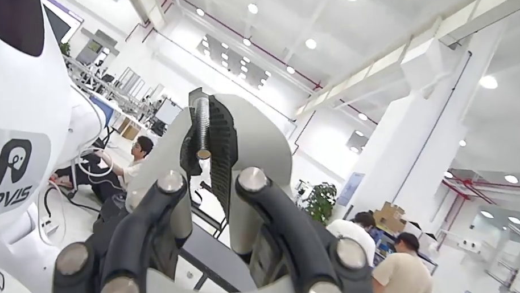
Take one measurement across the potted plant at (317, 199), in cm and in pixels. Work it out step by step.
Physical size ≈ 51.2 cm
Opposite edges: (308, 195), (333, 207)
Size in pixels = √((333 - 308)² + (207 - 195)²) = 28 px
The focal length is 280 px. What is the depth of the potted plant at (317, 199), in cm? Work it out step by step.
Depth = focal length × physical size / size in pixels = 280 × 51.2 / 28 = 512.0 cm
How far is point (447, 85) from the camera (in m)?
4.296
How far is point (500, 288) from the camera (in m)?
3.148
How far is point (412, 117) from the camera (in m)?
4.309
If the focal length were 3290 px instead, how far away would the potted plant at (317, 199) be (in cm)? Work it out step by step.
Depth = focal length × physical size / size in pixels = 3290 × 51.2 / 28 = 6016.0 cm
